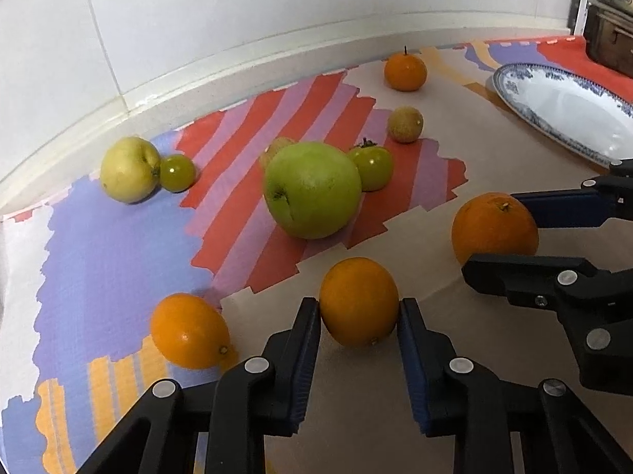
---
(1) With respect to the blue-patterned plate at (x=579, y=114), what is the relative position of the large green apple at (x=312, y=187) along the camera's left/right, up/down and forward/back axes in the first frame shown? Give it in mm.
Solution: left by 255 / down by 103 / back by 120
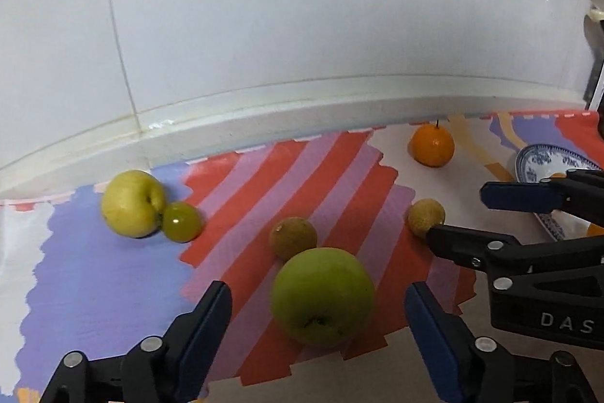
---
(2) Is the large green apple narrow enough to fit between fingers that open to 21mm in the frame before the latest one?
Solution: No.
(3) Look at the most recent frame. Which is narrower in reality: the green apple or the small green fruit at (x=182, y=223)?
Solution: small green fruit
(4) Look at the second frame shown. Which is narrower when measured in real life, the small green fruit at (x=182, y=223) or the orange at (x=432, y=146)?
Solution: small green fruit
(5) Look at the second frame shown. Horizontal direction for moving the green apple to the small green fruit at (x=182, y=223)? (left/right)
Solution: left
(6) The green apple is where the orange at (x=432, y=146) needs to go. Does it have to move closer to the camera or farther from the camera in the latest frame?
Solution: closer
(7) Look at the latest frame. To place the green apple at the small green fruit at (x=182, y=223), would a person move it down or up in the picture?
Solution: up
